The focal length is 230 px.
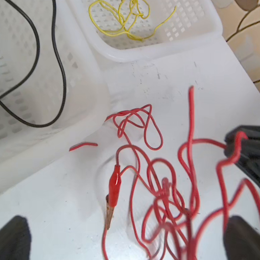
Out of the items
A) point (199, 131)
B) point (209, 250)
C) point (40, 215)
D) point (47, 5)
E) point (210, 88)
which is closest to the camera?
point (47, 5)

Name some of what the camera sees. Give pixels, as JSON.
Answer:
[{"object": "yellow cable", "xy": [117, 14]}]

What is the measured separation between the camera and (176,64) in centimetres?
43.9

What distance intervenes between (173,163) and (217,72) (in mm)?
255

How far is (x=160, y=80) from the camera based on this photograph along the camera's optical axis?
0.403 m

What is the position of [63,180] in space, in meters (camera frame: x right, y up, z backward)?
(-0.079, -0.054, -0.274)

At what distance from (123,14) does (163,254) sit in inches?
14.22

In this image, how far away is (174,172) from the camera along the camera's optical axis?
0.360 meters

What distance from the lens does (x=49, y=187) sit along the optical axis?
26.4 cm

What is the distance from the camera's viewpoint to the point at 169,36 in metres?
0.417

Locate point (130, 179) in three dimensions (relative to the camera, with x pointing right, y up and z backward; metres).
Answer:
(0.001, -0.062, -0.320)

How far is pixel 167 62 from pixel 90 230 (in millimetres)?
300

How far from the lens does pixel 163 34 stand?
1.381 feet

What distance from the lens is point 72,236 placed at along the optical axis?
0.265 meters

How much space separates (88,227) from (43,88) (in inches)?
6.32

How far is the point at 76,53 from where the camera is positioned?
0.688ft

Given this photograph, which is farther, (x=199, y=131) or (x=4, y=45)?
(x=199, y=131)

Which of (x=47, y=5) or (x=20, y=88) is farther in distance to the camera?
(x=20, y=88)
